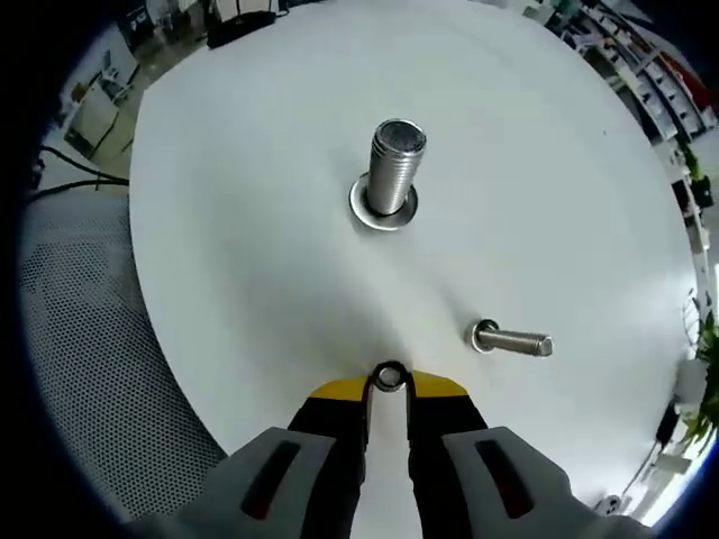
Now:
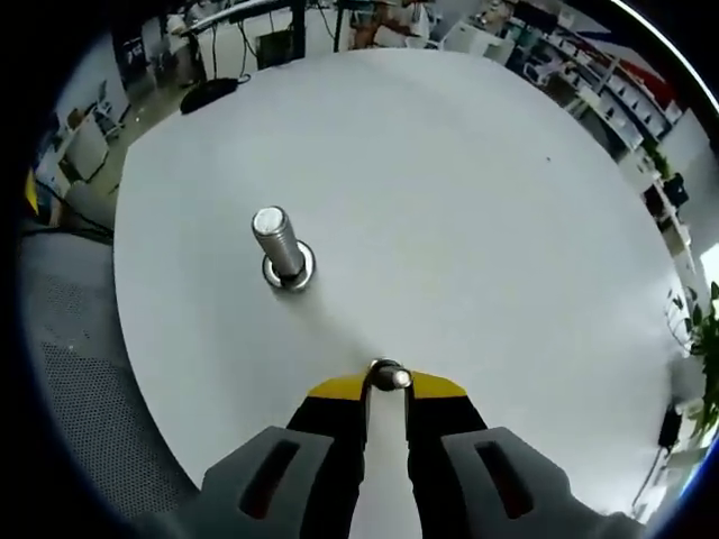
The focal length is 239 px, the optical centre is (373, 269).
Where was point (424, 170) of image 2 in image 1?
[502, 118]
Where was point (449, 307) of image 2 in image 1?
[535, 261]
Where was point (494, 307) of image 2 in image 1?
[568, 267]
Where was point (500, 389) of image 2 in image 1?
[566, 349]
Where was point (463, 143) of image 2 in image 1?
[530, 99]
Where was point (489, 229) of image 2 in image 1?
[562, 189]
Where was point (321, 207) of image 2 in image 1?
hidden
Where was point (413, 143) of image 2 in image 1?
[487, 90]
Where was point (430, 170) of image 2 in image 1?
[508, 119]
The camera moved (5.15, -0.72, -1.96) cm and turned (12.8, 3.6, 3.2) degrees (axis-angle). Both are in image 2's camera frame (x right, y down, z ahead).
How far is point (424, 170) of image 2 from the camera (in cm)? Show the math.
Match in image 1: (502, 118)
Lens distortion: too large to triangulate
Depth ≈ 22.1 cm
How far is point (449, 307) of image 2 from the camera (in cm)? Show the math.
Match in image 1: (535, 261)
Lens distortion: too large to triangulate
Depth ≈ 16.8 cm
